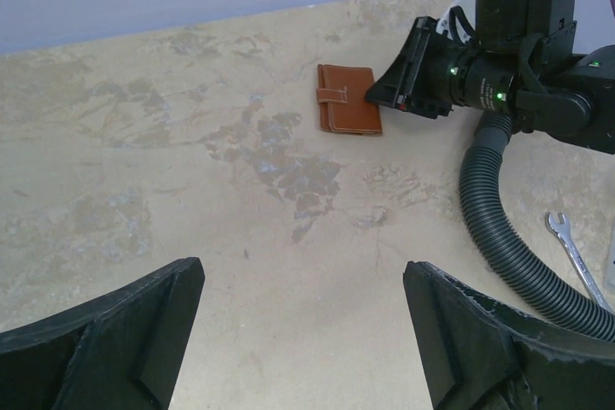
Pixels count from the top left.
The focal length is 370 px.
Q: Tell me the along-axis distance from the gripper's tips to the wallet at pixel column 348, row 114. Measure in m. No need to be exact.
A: 0.33 m
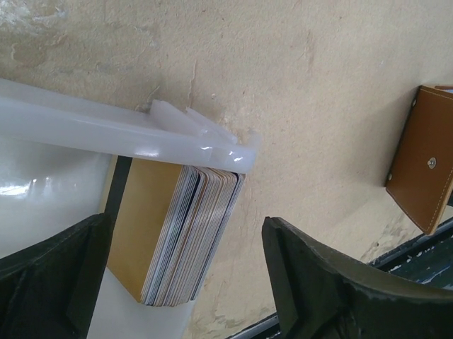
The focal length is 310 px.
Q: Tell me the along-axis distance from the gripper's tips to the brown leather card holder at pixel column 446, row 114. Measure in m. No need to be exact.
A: 0.10 m
